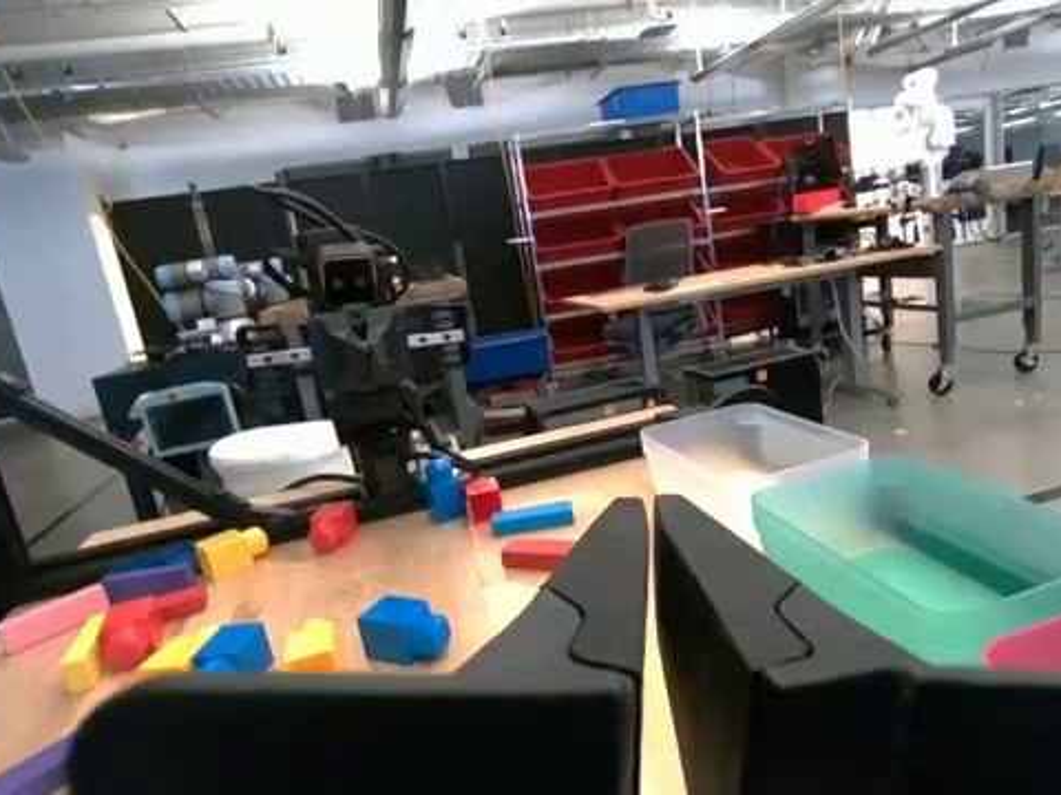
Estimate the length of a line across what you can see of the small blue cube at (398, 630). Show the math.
Physical span ~ 6.1 cm
Endpoints: (359, 630), (449, 630)
Apparent span = 449 - 359 = 90 px
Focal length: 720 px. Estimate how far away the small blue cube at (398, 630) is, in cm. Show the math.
Depth = focal length * physical span / apparent span = 720 * 6.1 / 90 = 48.8 cm
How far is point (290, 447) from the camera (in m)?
2.039
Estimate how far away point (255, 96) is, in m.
4.578
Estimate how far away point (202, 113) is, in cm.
455.3
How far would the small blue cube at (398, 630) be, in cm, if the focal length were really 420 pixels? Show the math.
Depth = focal length * physical span / apparent span = 420 * 6.1 / 90 = 28.5 cm
